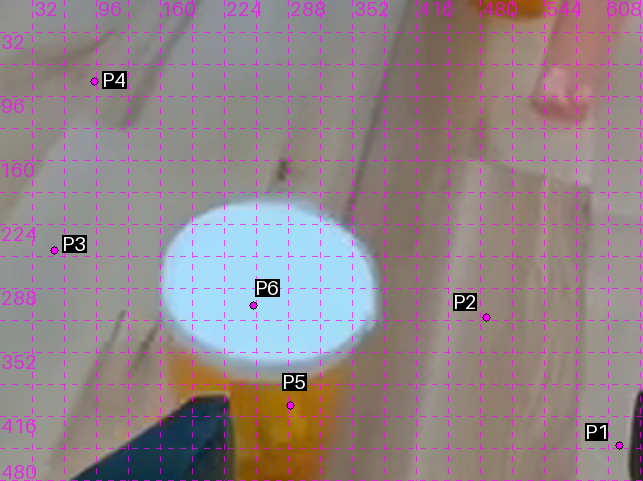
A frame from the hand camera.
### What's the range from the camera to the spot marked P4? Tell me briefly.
Roughly 353mm.

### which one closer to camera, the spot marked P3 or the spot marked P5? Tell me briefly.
The spot marked P5, by the look of it.

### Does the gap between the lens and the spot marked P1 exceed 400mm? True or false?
false

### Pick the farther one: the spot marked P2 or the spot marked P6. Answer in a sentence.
The spot marked P2 is deeper.

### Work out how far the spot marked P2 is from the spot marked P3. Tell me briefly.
Roughly 129mm.

